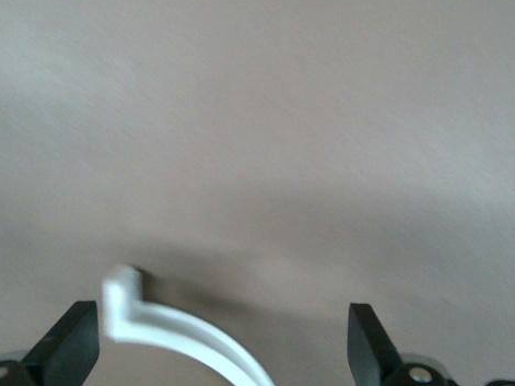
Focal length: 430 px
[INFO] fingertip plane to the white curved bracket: 24 mm
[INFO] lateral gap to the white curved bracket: 41 mm to the left
